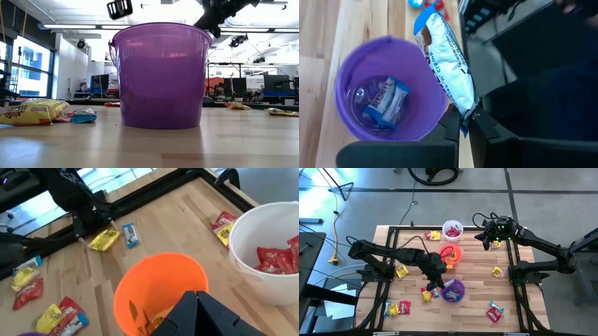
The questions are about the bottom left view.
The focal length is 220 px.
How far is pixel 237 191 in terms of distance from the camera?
565mm

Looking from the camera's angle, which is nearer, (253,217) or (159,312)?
(253,217)

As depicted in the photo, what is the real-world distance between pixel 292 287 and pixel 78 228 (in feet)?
1.954

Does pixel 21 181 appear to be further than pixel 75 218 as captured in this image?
Yes

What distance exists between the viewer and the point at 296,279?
0.257m

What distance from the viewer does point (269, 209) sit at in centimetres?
34.5

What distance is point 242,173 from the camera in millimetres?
2054

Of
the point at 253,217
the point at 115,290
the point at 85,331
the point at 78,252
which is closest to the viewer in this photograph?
the point at 253,217

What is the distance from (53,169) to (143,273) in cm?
37.5

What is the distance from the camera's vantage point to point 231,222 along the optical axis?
489 millimetres

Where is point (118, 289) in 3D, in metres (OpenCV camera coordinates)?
(-0.047, 0.060, 0.350)

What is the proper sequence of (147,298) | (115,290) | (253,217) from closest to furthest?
(253,217), (147,298), (115,290)

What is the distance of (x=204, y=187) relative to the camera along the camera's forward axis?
63.9 centimetres

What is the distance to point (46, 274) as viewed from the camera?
65.1 centimetres

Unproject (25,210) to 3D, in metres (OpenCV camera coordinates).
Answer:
(-1.721, -0.573, 3.311)

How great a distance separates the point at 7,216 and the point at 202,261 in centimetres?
356.1

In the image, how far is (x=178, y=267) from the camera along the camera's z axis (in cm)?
36.6

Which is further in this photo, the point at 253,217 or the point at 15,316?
the point at 15,316

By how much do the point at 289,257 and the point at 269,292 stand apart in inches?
3.67

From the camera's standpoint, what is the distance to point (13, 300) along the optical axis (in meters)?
0.629

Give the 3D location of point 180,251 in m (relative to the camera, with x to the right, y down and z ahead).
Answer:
(0.075, -0.002, 0.511)

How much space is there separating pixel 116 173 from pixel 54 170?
265.9 cm

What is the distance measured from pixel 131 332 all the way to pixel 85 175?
11.252 feet
